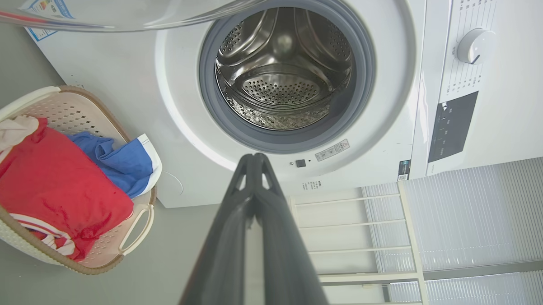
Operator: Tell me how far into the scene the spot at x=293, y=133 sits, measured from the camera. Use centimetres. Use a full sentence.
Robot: Seen from the camera, the spot at x=293, y=133 lies at a depth of 54.5 centimetres.
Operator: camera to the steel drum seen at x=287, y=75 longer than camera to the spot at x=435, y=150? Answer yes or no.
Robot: Yes
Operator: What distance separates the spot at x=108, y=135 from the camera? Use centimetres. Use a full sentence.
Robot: Seen from the camera, the spot at x=108, y=135 lies at a depth of 44.0 centimetres.
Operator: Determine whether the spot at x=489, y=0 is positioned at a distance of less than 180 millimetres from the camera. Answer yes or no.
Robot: No
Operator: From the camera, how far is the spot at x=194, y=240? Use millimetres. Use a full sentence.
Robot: The camera is separated from the spot at x=194, y=240 by 874 millimetres.
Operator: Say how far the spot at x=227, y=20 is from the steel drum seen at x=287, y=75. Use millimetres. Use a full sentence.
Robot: Taking depth into account, the spot at x=227, y=20 and the steel drum seen at x=287, y=75 are 476 millimetres apart.
